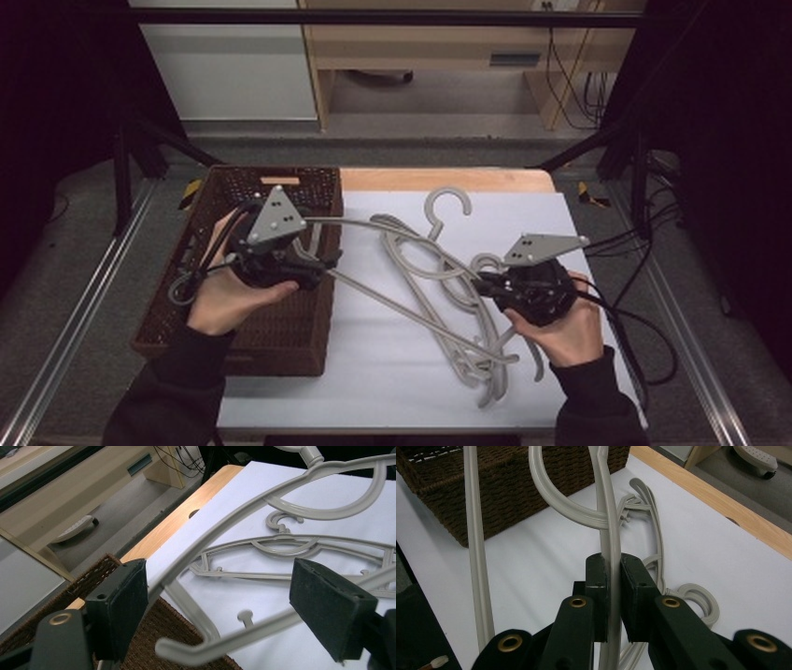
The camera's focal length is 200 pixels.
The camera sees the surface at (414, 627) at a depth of 0.26m.
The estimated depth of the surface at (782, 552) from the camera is 0.39m.
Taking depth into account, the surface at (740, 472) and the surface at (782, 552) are 1.52m apart.
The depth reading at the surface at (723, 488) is 1.43m.
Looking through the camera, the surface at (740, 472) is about 1.54m away.
